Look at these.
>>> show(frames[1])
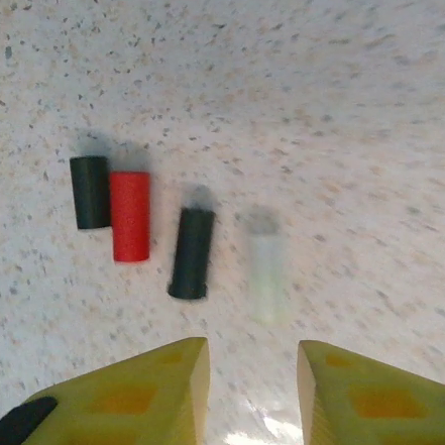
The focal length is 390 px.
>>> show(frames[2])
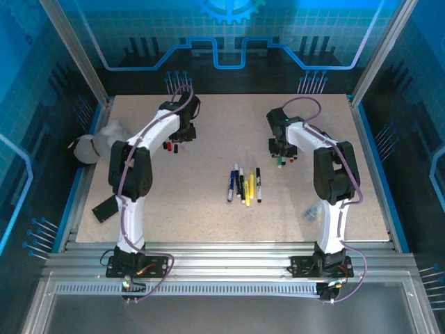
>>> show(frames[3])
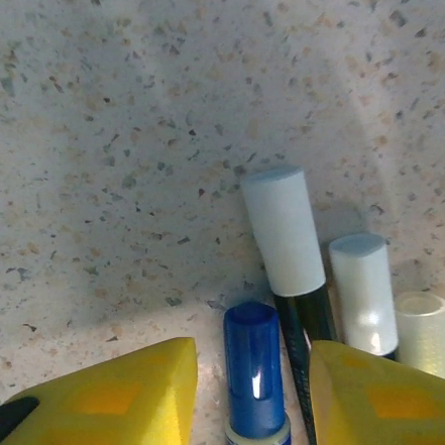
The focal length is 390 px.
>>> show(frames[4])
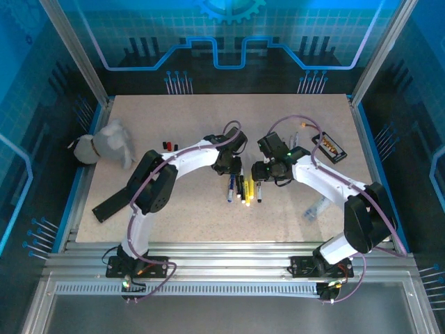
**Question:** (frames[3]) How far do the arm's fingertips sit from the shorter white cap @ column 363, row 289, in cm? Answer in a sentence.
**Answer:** Measured at the fingertips, my distance to the shorter white cap @ column 363, row 289 is 3.4 centimetres.

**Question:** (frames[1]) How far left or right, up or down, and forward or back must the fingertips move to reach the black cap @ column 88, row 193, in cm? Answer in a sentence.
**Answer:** Along the gripper's own axes, the black cap @ column 88, row 193 is offset from the fingertips by 6.9 centimetres to the left, 0.7 centimetres up and 8.1 centimetres forward.

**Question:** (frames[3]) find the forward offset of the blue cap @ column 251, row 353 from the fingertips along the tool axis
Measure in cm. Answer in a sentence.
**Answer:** Depth-wise, along the approach, the blue cap @ column 251, row 353 lies in front of the fingers by 0.6 centimetres.

